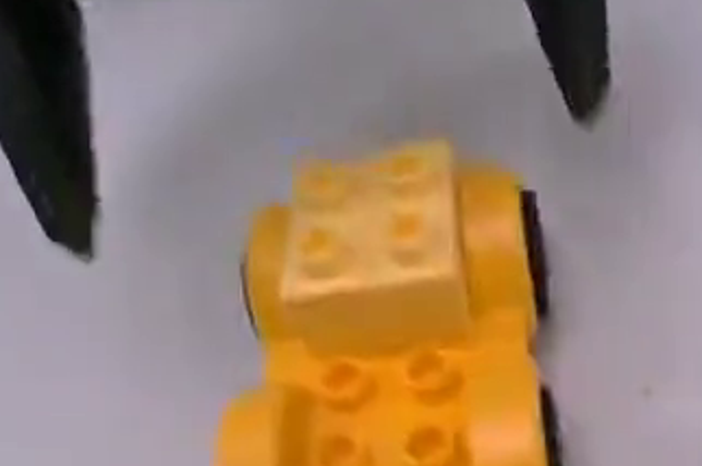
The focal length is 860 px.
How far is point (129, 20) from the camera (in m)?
0.303
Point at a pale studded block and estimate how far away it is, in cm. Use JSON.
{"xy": [376, 279], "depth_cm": 15.0}
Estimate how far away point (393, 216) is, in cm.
15.6
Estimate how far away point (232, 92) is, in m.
0.261
